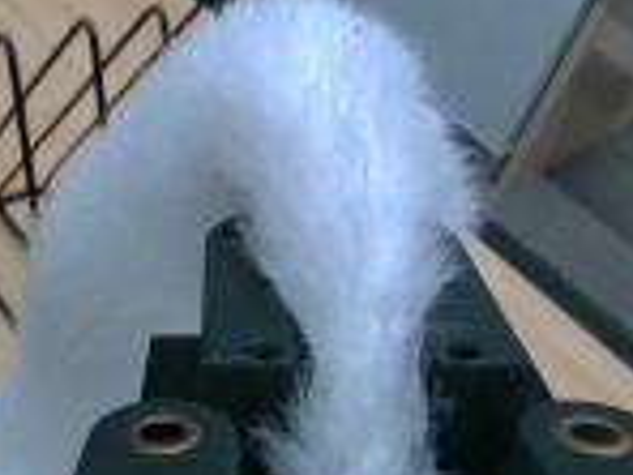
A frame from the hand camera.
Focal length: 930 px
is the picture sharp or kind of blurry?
kind of blurry
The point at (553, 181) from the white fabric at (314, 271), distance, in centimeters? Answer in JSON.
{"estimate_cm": 174}
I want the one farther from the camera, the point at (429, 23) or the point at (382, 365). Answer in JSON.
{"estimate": "point at (429, 23)"}
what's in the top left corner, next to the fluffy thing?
a black wire rack or basket
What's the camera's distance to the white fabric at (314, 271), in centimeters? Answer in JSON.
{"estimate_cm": 10}
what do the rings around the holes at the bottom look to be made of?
brass-coloured metal
